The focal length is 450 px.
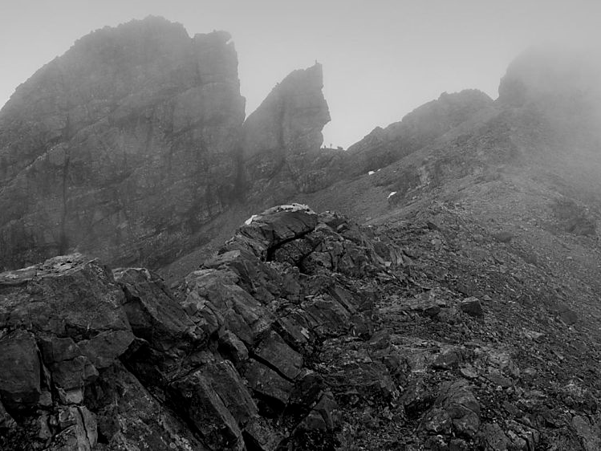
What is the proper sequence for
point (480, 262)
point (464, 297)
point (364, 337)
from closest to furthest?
point (364, 337), point (464, 297), point (480, 262)

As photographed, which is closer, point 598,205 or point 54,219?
point 598,205

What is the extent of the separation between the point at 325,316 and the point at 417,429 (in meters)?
6.69

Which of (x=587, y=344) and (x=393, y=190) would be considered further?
(x=393, y=190)

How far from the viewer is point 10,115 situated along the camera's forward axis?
73018 mm

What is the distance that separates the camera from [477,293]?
2609cm

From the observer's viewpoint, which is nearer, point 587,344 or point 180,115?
point 587,344

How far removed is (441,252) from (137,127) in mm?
58780

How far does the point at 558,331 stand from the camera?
24190 mm

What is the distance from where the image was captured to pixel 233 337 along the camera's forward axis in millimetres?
17423

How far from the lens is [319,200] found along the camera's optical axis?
69506 mm

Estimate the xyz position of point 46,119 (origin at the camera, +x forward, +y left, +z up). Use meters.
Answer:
(72.22, 40.15, 16.85)

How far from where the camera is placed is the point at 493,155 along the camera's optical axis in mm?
53155

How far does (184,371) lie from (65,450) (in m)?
4.42

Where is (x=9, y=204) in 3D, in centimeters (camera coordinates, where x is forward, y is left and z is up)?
(6780, 4320, 315)

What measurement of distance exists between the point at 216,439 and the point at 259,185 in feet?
211

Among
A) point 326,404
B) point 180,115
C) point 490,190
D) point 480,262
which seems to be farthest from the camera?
point 180,115

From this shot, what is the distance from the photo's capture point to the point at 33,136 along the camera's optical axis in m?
71.5

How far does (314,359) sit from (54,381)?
9511 millimetres

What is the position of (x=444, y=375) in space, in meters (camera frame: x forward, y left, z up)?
(17.95, -5.80, -6.08)

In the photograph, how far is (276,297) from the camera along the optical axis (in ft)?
70.9

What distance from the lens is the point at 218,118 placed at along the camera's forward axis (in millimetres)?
78053

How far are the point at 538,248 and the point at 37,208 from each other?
6772cm
